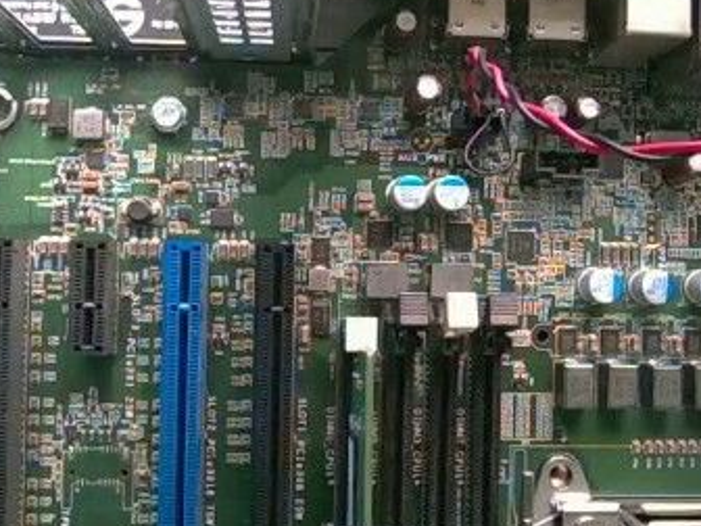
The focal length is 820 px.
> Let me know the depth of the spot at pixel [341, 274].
About 7.6 in
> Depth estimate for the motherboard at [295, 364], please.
About 7.4 in
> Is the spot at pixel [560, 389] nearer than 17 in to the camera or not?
Yes
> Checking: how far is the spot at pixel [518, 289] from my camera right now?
About 7.7 in
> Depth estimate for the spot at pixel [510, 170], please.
About 7.7 in
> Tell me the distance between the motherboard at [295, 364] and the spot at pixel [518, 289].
About 2.2 in
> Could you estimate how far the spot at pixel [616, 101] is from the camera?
About 7.8 in
